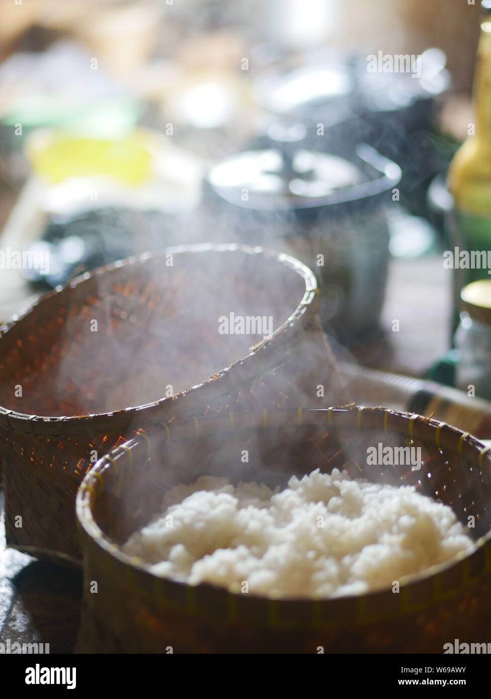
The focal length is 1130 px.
**Question:** Measure longest side of the pot lid near <284, 173>. Reply in plain English.
**Answer:** 0.18 m end to end.

**Question:** What's the z-distance of the pot lid near <284, 173> from the camera? Reply in plain English.
**Answer:** That's 1.34 m.

